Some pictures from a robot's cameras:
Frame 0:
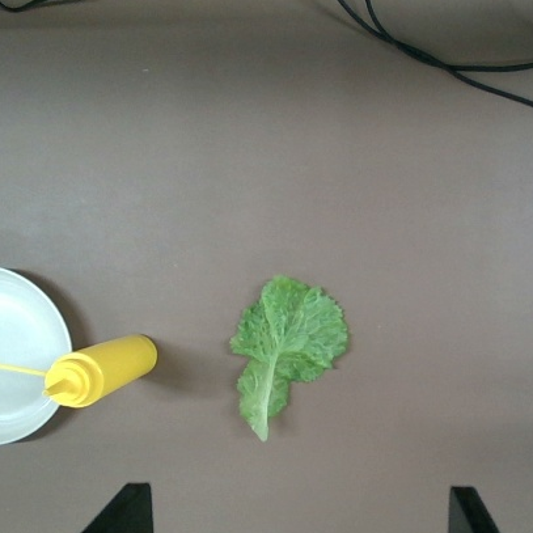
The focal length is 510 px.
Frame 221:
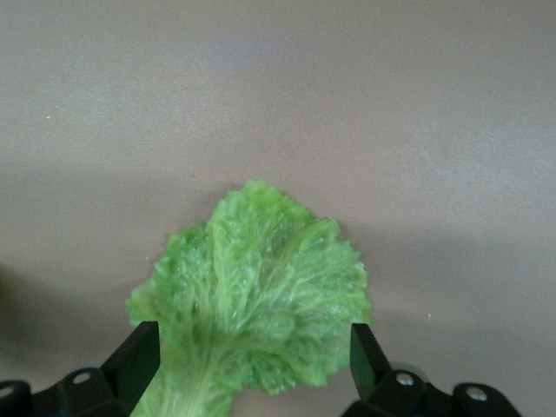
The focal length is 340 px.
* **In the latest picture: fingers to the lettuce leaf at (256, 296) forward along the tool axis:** 0.007m.
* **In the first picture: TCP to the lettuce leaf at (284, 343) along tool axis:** 0.382m.
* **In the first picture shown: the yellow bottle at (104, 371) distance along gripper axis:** 0.276m.
